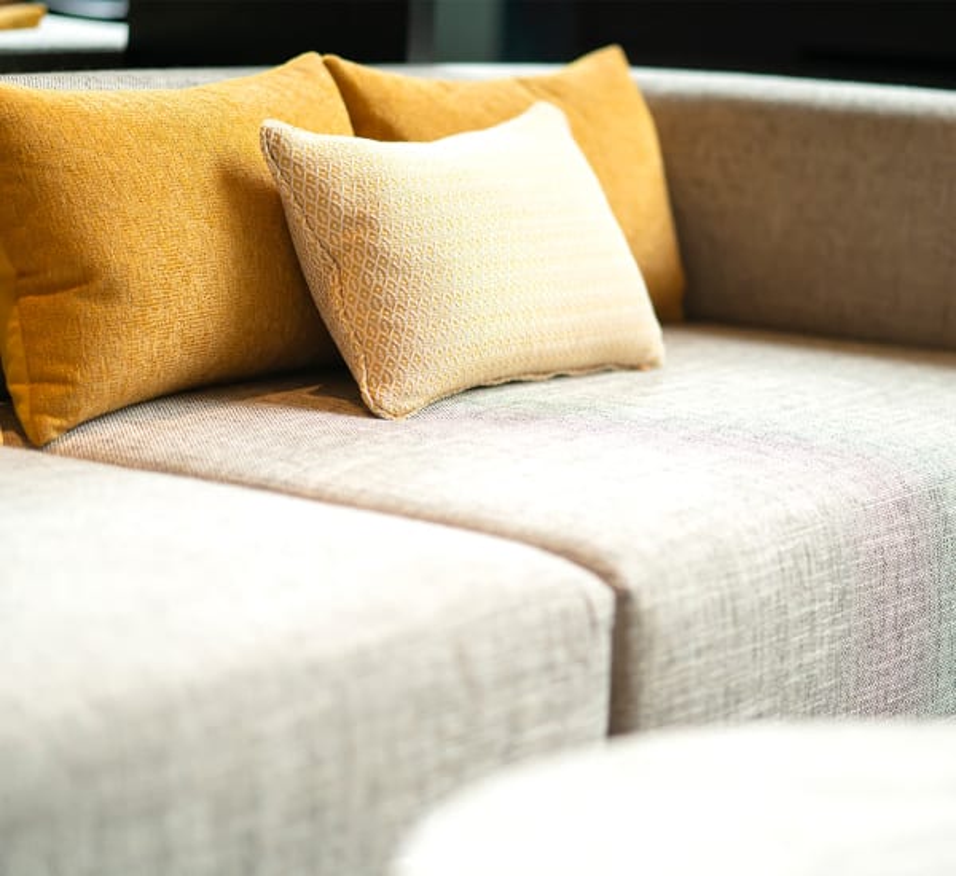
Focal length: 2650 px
The distance separating the spot at pixel [905, 446] and the cream patterned pillow seen at [462, 257] is roughly 1.5 ft.
The distance separating the spot at pixel [779, 462] and the spot at pixel [40, 730] is roughly 2.8 ft.
The z-distance from the camera to the cream patterned pillow seen at [462, 257] is 8.5 ft.
From where the picture was taken, the spot at pixel [881, 749] is about 5.7 ft away.
